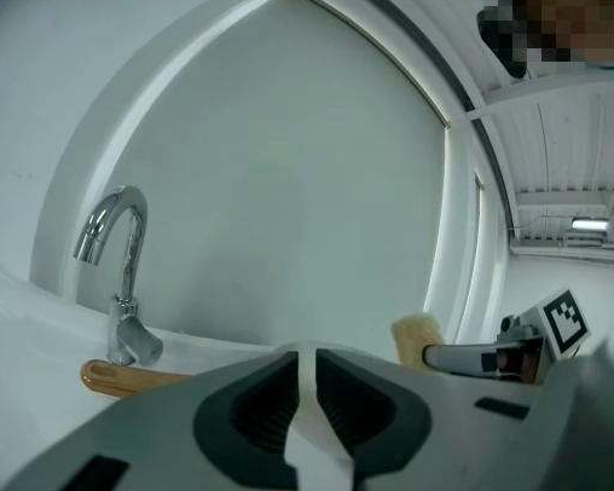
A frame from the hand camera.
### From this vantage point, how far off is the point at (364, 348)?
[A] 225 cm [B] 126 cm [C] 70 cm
C

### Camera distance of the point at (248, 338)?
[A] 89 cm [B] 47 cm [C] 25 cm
B

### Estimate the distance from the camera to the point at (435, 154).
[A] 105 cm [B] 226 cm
A

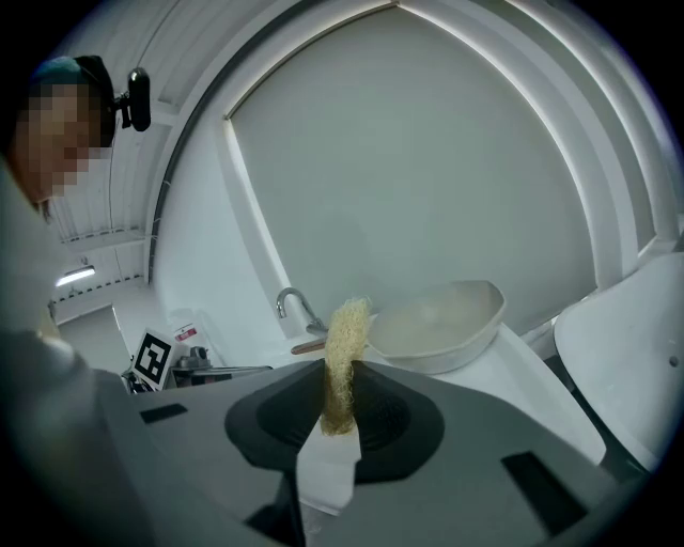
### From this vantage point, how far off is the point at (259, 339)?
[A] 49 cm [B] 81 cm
B

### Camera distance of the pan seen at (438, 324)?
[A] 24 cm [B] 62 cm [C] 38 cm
C

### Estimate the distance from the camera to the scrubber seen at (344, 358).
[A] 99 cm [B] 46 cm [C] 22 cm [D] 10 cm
D

